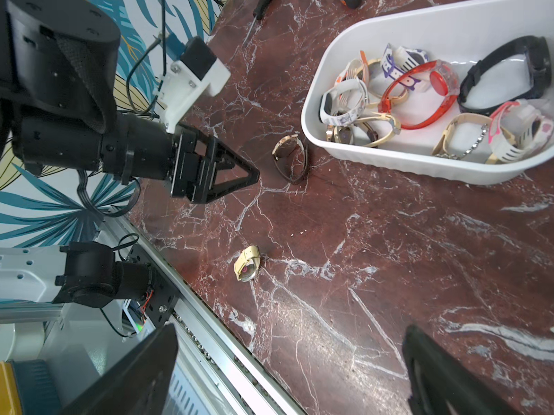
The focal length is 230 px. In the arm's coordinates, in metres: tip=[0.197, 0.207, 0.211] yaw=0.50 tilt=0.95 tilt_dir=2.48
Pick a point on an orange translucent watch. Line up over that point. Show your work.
Orange translucent watch: at (444, 80)
Where the gripper would land: (374, 317)
Gap right in the picture ≈ 0.108 m
Gap up in the picture ≈ 0.221 m
Picture right, in the arm's axes = (cos(yaw), sin(yaw)) = (cos(0.50), sin(0.50)) = (0.878, 0.479)
Picture up, in the arm's axes = (-sin(yaw), cos(yaw)) = (-0.479, 0.878)
Move = gap right * picture right + gap up * picture up = 0.108 * (0.878, 0.479) + 0.221 * (-0.479, 0.878) = (-0.011, 0.246) m
Goal = tip + move = (0.197, 0.207) + (-0.011, 0.246) = (0.186, 0.453) m
Distance to move = sqrt((-0.011)^2 + 0.246^2) = 0.246 m
Lined up to begin with (within 0.02 m)? 0.246 >= 0.02, so no
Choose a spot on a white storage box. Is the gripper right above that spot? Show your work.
White storage box: at (460, 31)
Where the gripper would land: (374, 317)
Gap right in the picture ≈ 0.134 m
Gap up in the picture ≈ 0.272 m
Picture right, in the arm's axes = (cos(yaw), sin(yaw)) = (cos(0.50), sin(0.50)) = (0.878, 0.479)
Picture up, in the arm's axes = (-sin(yaw), cos(yaw)) = (-0.479, 0.878)
Move = gap right * picture right + gap up * picture up = 0.134 * (0.878, 0.479) + 0.272 * (-0.479, 0.878) = (-0.013, 0.303) m
Goal = tip + move = (0.197, 0.207) + (-0.013, 0.303) = (0.184, 0.510) m
Distance to move = sqrt((-0.013)^2 + 0.303^2) = 0.303 m
Lined up (within 0.02 m)? 0.303 >= 0.02, so no
